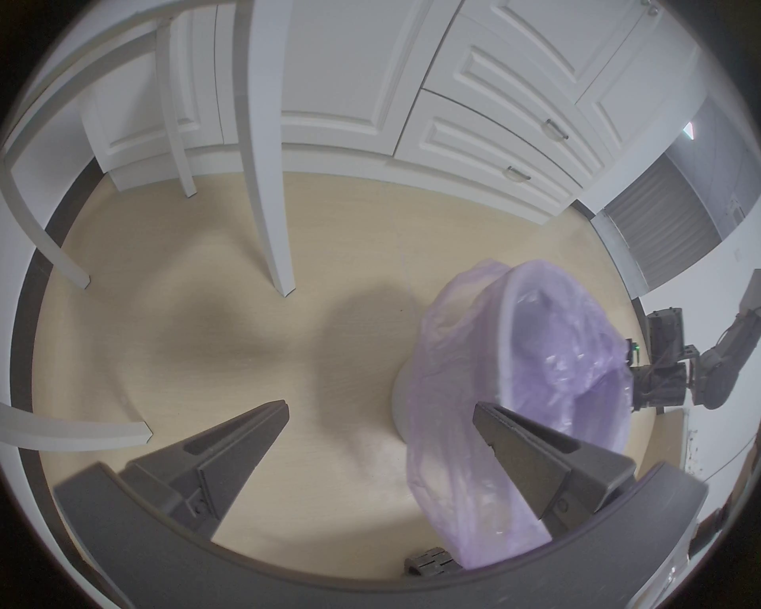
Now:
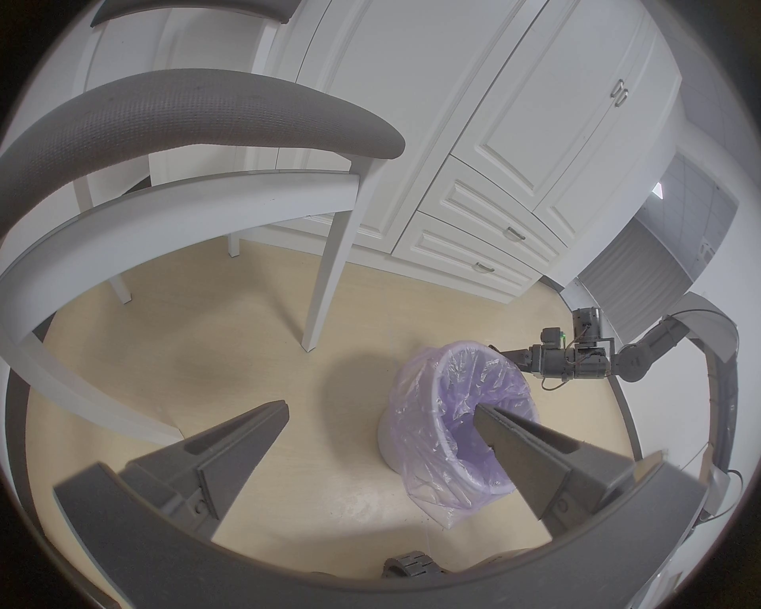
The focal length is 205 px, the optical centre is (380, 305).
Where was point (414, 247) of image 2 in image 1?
[424, 144]
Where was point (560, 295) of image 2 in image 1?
[591, 224]
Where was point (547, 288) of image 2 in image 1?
[578, 214]
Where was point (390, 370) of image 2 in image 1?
[404, 310]
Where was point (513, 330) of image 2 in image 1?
[549, 256]
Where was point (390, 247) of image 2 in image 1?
[390, 146]
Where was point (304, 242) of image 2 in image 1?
[276, 158]
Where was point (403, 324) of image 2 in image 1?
[419, 245]
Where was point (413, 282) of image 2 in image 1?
[428, 194]
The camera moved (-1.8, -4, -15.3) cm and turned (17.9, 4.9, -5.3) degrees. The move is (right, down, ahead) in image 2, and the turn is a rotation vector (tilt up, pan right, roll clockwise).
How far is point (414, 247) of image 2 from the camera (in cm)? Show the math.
In image 1: (424, 144)
Lens distortion: too large to triangulate
Depth by eye ≈ 67.9 cm
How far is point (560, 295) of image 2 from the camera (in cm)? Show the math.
In image 1: (591, 224)
Lens distortion: too large to triangulate
Depth by eye ≈ 200.4 cm
